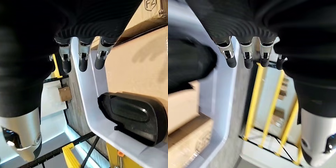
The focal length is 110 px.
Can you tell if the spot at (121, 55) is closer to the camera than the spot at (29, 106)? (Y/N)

N

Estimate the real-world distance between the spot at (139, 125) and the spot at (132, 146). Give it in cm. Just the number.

7.6

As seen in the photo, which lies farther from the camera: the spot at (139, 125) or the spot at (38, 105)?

spot at (139, 125)

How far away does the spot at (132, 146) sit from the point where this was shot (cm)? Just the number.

34.7

